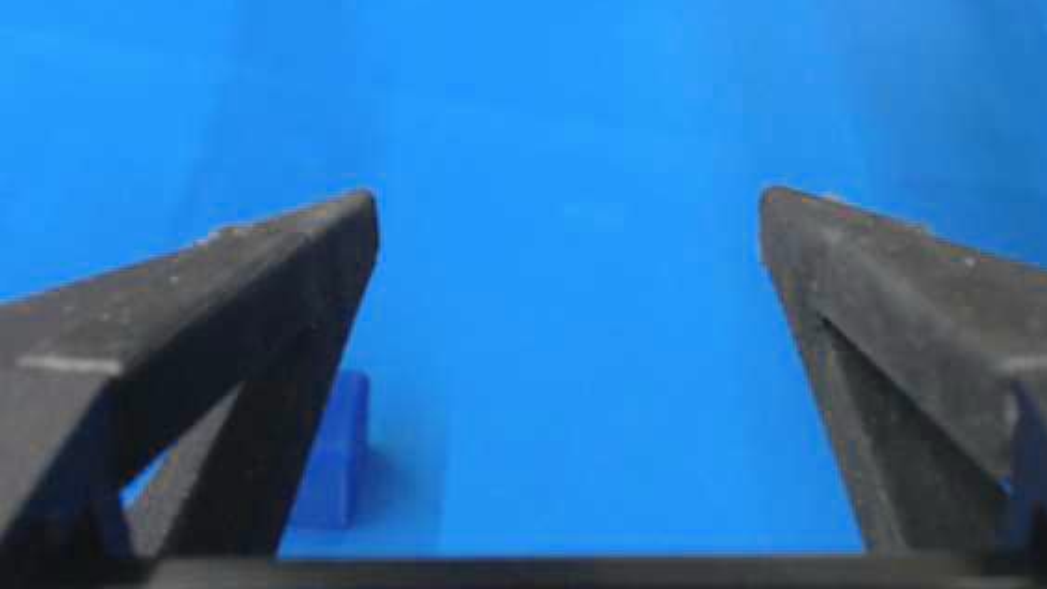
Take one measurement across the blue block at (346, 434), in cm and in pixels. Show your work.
Physical size ≈ 5.4 cm
Edge pixels: (316, 528), (365, 376)
Size in the image = √((365 - 316)² + (528 - 376)²) = 160 px
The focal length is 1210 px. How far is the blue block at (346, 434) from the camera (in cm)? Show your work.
Distance from the camera = focal length × physical size / size in the image = 1210 × 5.4 / 160 = 40.8 cm
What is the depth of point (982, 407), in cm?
9.3
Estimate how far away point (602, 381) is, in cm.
48.6
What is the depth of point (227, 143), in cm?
54.9
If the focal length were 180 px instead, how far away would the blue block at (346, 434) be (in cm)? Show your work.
Distance from the camera = focal length × physical size / size in the image = 180 × 5.4 / 160 = 6.1 cm
